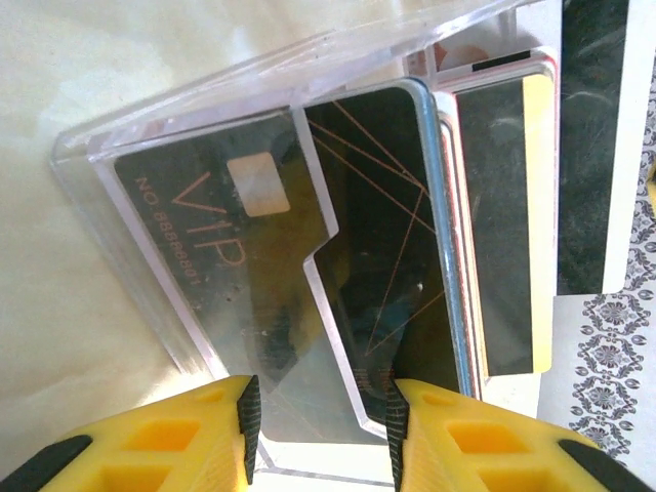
| sensor-to-spot at column 448, row 255 distance (m) | 0.072 |
| the spot at column 268, row 229 z-depth (m) | 0.073 |
| distance camera to the spot at column 578, row 444 (m) | 0.061 |
| distance from camera to the spot at column 420, row 178 (m) | 0.066 |
| the spot at column 79, row 361 depth value (m) | 0.081 |
